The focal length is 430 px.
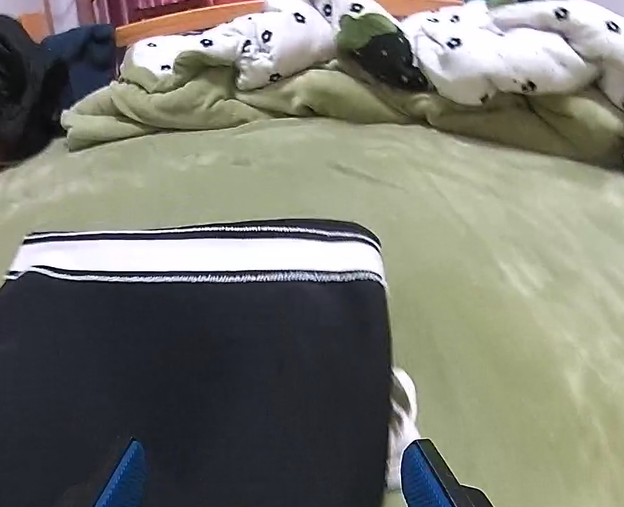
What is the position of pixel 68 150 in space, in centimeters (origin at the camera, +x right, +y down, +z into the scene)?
(-54.2, -25.8, 85.4)

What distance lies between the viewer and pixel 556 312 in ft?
0.983

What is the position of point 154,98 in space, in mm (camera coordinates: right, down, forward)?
(-304, -323, 792)

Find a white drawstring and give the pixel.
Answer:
(404, 408)

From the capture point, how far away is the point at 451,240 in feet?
1.297

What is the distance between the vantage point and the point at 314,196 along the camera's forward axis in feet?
1.589

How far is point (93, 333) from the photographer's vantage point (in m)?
0.231

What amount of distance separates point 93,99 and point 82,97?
0.155m

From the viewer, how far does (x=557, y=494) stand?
171 mm

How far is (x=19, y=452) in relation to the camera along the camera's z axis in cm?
16.0

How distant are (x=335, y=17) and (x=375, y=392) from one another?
0.765 m

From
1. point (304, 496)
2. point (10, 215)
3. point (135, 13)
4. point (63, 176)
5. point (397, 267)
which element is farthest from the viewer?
point (135, 13)

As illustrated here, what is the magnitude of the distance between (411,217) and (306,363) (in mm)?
276

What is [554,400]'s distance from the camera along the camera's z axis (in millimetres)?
226

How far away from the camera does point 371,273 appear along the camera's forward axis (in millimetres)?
247

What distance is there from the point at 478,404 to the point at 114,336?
21.8 centimetres

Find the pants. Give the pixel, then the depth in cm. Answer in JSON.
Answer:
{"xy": [180, 415], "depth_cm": 18.0}

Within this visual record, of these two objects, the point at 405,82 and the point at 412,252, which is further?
the point at 405,82

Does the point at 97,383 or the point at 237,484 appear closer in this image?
the point at 237,484
